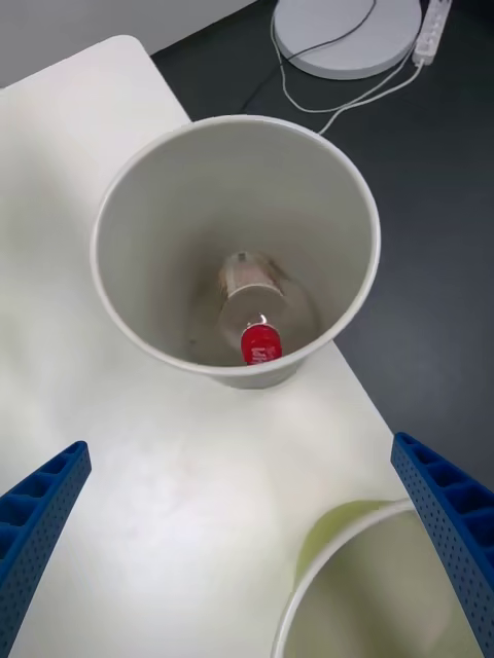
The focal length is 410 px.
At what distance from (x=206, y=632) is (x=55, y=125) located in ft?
2.419

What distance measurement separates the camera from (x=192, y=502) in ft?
1.501

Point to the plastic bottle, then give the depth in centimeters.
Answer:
(254, 309), 36.9 centimeters

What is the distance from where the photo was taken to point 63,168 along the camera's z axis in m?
0.618

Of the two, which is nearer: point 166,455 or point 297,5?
point 166,455

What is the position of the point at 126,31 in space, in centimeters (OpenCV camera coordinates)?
(-47.1, -121.6, 161.2)

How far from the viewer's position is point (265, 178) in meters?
0.366

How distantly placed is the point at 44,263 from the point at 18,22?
1.365 m

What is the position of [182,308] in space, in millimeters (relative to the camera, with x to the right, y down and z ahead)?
(-70, -27, 473)

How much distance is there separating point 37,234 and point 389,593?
0.632 meters

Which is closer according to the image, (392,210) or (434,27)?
(392,210)

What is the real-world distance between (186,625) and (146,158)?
0.458 m

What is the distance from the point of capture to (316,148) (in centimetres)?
31.3

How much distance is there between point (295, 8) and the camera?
168.8cm

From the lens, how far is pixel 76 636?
16.71 inches

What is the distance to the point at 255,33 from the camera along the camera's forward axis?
1.742m

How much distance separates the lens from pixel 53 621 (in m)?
0.430

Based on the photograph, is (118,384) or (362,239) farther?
(118,384)
